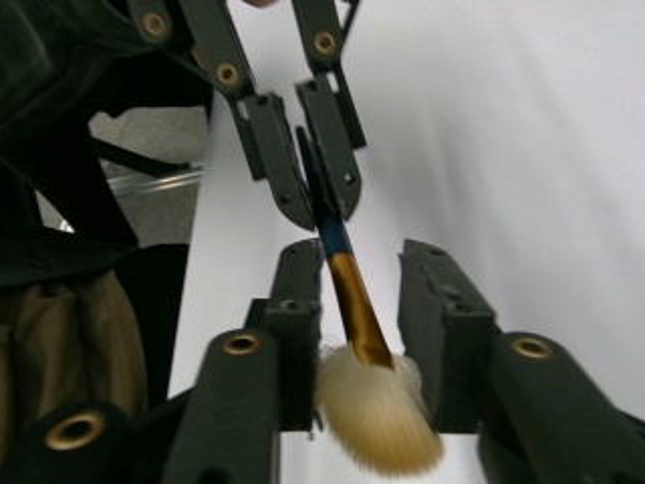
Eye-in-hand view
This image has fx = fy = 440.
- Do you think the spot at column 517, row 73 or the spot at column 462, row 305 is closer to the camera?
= spot at column 462, row 305
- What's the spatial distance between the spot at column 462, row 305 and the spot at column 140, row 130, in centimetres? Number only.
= 160.0
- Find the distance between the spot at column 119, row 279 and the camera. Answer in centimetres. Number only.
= 39.2
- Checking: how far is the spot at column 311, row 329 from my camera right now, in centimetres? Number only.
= 7.5
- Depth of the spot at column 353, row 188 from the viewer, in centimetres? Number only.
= 12.5
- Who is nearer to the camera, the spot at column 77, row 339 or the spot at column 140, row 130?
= spot at column 77, row 339
